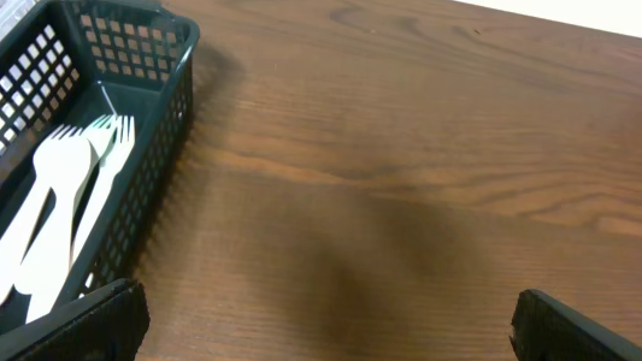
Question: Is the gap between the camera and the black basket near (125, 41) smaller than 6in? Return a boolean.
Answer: False

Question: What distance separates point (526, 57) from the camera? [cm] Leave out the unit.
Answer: 50.4

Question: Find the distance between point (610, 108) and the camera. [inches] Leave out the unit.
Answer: 18.5

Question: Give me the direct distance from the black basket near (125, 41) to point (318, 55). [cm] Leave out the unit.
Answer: 20.1

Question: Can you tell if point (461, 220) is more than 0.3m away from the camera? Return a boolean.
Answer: True

